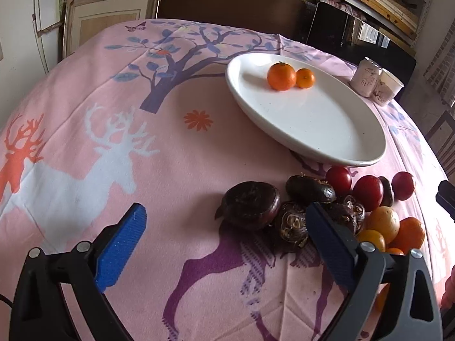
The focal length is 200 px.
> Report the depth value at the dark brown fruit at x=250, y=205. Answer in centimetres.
~13.6 cm
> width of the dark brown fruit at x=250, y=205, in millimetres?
~41 mm
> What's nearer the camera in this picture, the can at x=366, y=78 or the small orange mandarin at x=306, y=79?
the small orange mandarin
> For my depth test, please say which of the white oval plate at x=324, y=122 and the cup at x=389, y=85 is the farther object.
the cup
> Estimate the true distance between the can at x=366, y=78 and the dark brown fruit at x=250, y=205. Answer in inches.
~17.5 in
